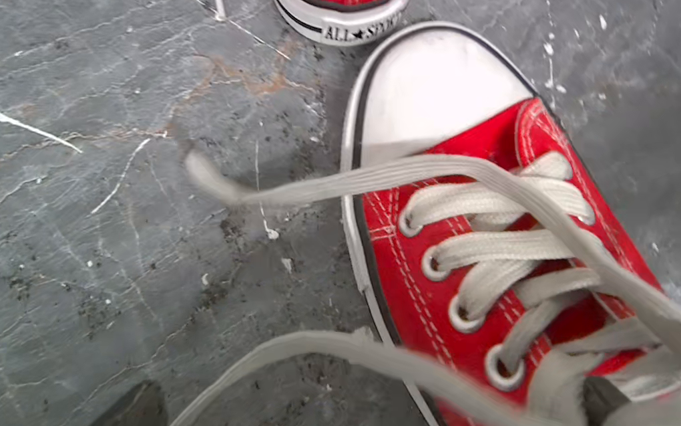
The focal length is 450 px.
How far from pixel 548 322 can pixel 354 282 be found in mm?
76

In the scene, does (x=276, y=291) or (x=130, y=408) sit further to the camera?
(x=276, y=291)

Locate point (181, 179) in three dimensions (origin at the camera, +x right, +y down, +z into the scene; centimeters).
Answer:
(-6.1, -1.3, 17.9)

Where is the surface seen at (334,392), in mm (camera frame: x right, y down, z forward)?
(-1, 59, 169)

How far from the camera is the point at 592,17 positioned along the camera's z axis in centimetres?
21.3

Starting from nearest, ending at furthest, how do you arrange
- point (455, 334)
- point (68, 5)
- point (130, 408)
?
point (130, 408), point (455, 334), point (68, 5)

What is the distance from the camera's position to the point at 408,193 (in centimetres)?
14.1

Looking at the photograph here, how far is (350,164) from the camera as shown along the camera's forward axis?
150 mm

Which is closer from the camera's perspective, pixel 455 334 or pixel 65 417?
pixel 455 334

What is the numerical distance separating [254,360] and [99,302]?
0.189 ft

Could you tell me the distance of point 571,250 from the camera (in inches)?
4.72

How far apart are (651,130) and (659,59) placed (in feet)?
0.132

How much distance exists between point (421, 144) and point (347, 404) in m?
0.091

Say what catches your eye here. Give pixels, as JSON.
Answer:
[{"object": "loose laces", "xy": [493, 386]}]

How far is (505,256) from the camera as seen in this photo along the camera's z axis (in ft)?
0.412

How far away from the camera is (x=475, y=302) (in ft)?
0.411

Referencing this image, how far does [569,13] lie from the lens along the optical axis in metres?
0.213

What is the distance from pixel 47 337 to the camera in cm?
16.5
